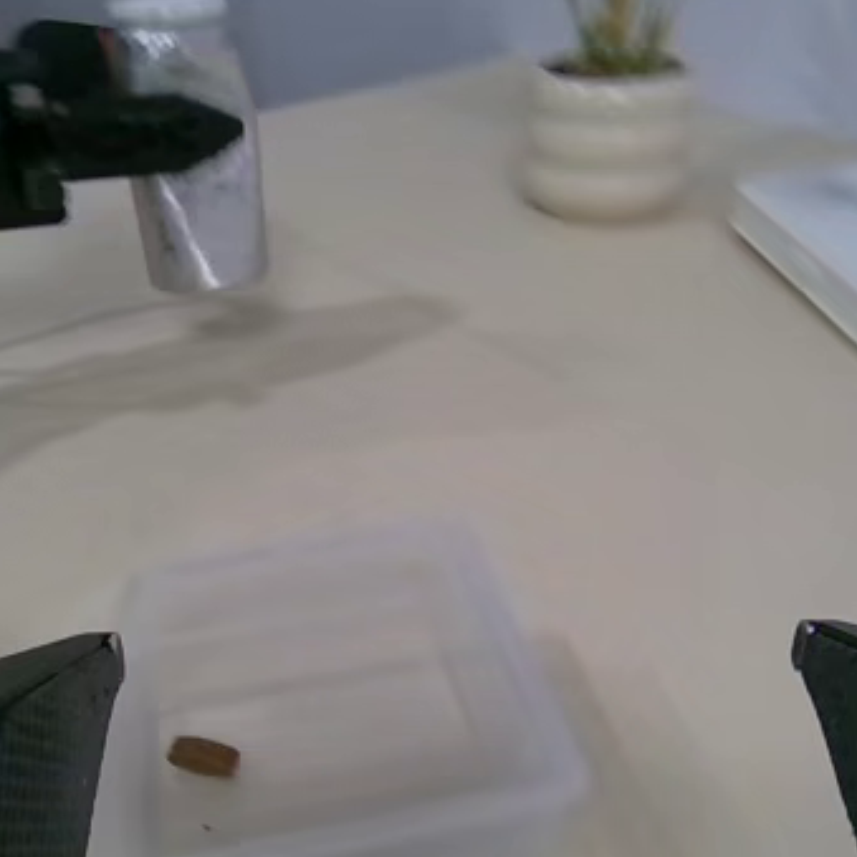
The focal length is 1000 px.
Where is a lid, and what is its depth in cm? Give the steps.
Pixel: (190, 11)
Opposite edges: (107, 7), (226, 7)
Size in the image = 226 - 107 = 119 px
Actual size ≈ 4.1 cm
Distance from the camera = focal length · actual size / size in the image = 1000 · 4.1 / 119 = 34.5 cm
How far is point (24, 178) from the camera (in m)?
0.328
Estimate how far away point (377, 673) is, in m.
0.278
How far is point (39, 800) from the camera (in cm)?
7.8
